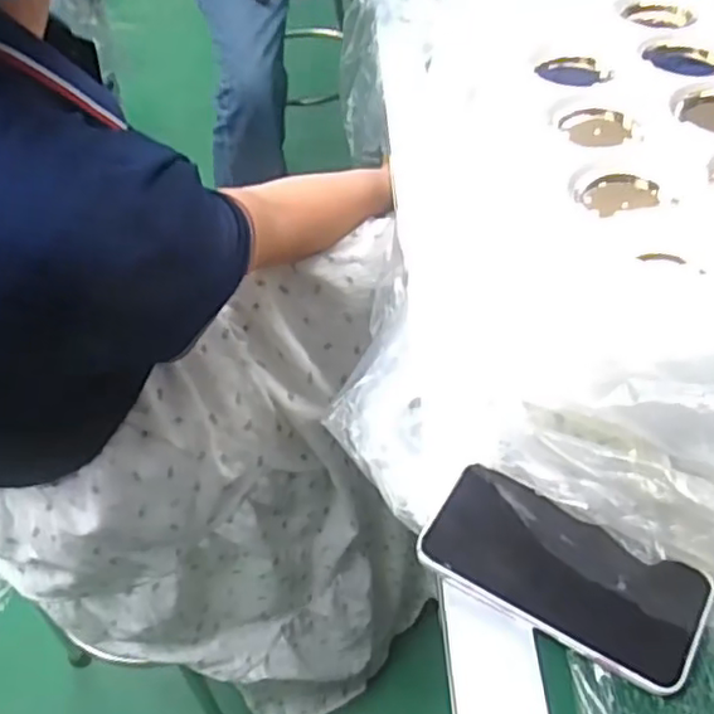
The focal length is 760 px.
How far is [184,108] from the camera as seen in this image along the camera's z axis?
2219 millimetres

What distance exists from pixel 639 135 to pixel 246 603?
61.8 centimetres

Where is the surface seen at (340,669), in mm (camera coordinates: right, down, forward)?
(-22, 419, 1007)

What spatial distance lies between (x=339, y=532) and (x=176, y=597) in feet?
0.652

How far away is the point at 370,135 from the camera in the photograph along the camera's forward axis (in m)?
0.931

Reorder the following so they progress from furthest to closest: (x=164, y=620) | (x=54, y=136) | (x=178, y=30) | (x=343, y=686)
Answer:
(x=178, y=30) > (x=343, y=686) > (x=164, y=620) > (x=54, y=136)

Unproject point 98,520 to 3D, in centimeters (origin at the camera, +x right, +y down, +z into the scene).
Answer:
(-21.5, 13.7, 63.6)

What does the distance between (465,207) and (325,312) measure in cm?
19.9

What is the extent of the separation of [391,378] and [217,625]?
465mm

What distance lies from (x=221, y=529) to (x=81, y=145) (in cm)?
43.2

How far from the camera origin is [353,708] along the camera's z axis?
114.4 centimetres

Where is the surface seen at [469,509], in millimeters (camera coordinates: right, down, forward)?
(70, 96, 471)

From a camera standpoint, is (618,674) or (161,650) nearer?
(618,674)

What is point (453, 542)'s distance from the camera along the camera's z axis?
1.488 ft

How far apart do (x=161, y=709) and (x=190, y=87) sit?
169.5cm

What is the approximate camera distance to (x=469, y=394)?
52.1cm

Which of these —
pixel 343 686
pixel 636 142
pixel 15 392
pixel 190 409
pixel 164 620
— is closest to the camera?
pixel 15 392

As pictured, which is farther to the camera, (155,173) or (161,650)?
(161,650)

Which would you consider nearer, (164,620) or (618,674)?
(618,674)

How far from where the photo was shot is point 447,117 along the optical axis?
0.652 meters

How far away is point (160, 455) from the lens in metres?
0.649

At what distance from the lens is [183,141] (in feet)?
7.269

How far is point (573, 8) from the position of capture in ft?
2.377
